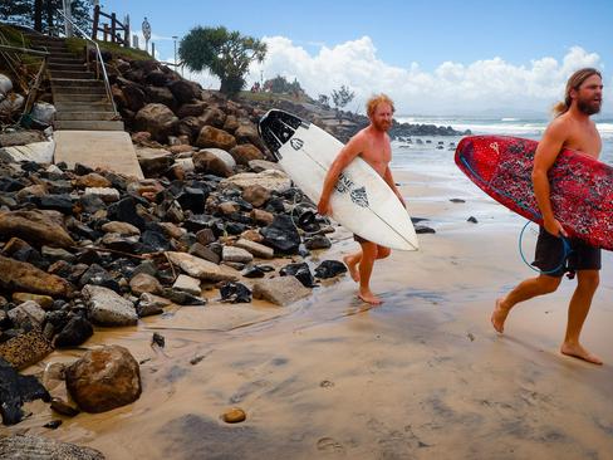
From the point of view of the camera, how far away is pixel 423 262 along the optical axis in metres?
5.73

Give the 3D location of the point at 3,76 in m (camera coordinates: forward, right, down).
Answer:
(13.39, -8.12, -4.14)

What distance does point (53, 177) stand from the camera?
25.6 ft

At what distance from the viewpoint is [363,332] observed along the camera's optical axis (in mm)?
3576

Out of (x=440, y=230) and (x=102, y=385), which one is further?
(x=440, y=230)

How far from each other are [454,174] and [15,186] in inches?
510

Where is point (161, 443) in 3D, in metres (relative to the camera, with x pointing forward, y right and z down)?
(2.29, -0.68, 1.00)

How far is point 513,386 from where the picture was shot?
2.71 m

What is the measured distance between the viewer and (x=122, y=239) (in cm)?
515

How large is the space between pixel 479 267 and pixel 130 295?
151 inches

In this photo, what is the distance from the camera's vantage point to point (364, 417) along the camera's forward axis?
241cm

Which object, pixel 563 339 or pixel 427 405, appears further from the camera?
pixel 563 339

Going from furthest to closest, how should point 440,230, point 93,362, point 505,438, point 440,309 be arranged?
point 440,230 → point 440,309 → point 93,362 → point 505,438

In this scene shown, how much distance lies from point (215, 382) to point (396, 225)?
2.26 m

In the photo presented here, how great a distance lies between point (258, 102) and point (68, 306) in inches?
1640

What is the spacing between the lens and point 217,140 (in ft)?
43.6

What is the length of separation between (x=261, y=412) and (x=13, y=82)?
14.6m

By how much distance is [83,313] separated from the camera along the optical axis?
3.66 meters

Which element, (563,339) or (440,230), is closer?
(563,339)

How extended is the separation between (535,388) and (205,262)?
340 cm

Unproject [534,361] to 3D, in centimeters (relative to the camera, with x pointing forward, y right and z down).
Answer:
(305, 151, 87)

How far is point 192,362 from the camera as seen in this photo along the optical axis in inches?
123

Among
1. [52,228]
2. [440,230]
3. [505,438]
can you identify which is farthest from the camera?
[440,230]
